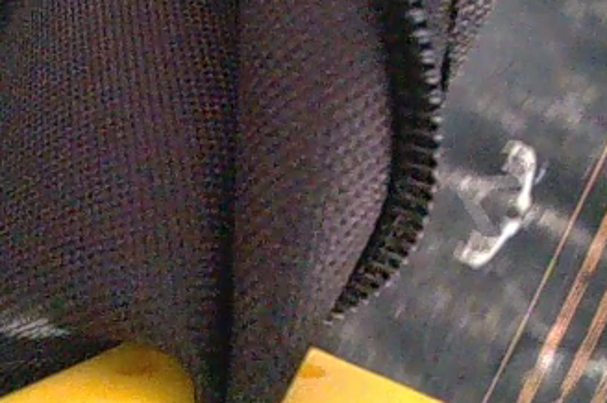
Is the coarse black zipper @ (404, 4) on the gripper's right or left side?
right
